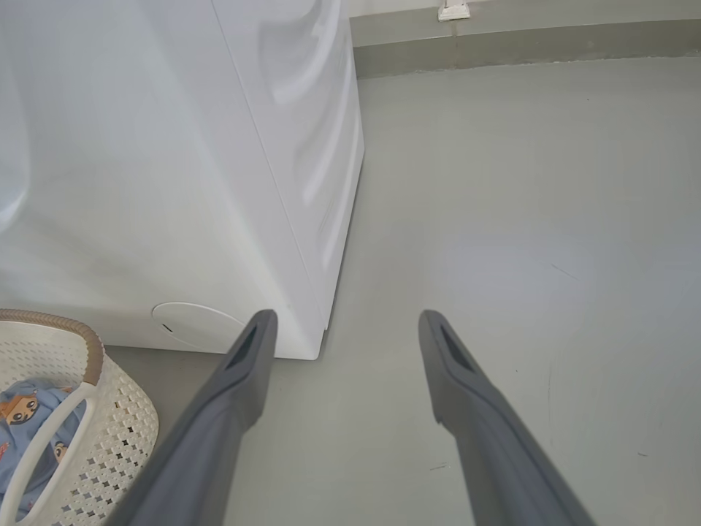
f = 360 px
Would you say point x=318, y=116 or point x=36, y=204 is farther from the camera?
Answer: point x=318, y=116
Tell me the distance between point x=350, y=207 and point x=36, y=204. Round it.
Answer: 36 centimetres
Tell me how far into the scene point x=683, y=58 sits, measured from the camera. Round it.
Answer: 67 centimetres
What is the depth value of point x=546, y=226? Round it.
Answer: 47 centimetres
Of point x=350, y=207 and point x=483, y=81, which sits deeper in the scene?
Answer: point x=483, y=81
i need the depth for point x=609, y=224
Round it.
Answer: 45 centimetres
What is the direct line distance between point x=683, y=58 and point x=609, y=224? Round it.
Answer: 52 centimetres
